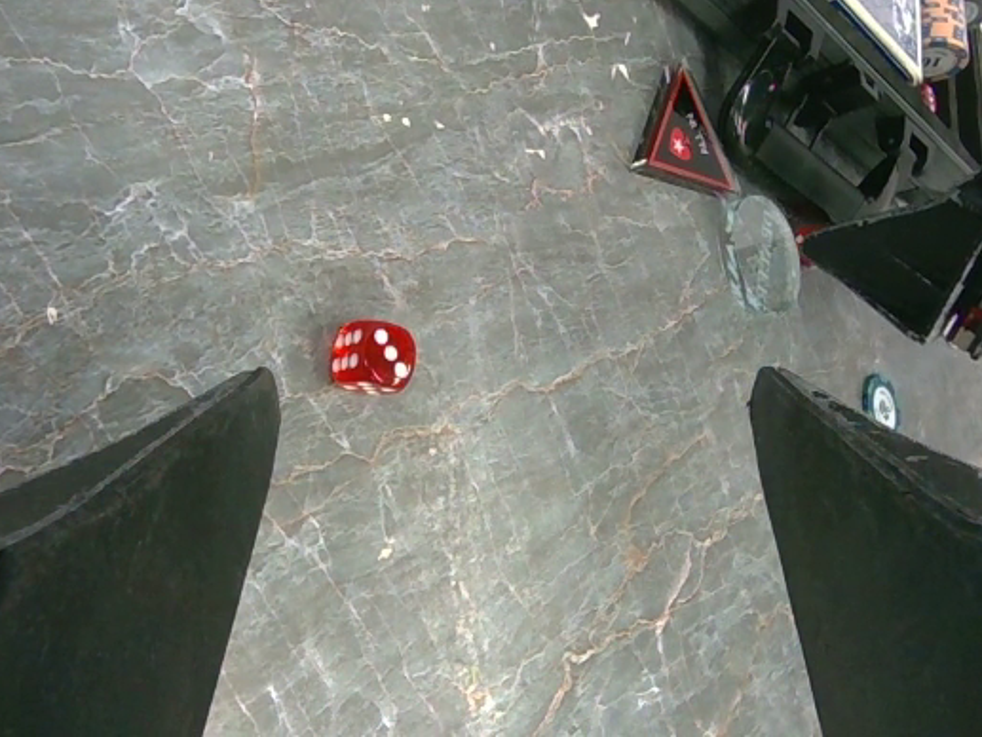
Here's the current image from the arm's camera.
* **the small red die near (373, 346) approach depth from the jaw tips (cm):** 4.8
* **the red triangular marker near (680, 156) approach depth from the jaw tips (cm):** 18.9
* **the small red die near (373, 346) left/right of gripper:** left
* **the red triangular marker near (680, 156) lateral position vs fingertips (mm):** 71 to the right
